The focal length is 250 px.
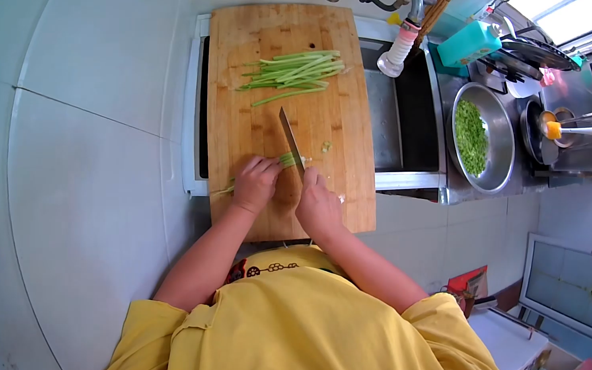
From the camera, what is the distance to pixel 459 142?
55.9 centimetres

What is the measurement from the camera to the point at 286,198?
507 mm

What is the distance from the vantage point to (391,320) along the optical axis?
21.1 cm

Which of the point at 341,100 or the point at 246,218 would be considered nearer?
the point at 246,218

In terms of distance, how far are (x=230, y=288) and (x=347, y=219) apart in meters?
0.30

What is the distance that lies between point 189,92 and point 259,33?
0.699ft

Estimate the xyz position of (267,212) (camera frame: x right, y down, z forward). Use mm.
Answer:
(-59, 58, 503)

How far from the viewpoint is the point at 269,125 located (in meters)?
0.50

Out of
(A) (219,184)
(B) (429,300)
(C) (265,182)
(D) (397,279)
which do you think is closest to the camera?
(B) (429,300)

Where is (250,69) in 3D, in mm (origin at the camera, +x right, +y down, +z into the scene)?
(-98, -253, 486)

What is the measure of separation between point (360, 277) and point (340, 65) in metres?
0.43

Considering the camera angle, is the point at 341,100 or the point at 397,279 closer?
the point at 397,279

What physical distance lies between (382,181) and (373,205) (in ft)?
0.24

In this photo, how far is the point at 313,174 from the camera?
40.4 centimetres

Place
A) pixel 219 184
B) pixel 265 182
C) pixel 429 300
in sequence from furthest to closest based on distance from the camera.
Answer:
pixel 219 184
pixel 265 182
pixel 429 300

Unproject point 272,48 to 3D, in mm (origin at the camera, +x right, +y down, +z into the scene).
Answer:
(-49, -306, 488)

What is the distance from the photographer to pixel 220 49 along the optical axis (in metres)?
0.47

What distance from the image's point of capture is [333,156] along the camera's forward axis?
1.691 ft

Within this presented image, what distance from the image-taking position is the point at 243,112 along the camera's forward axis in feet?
1.60

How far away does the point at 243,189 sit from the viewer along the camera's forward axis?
1.410 ft

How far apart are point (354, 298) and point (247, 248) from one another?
1.251ft

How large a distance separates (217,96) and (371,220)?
43.7 cm
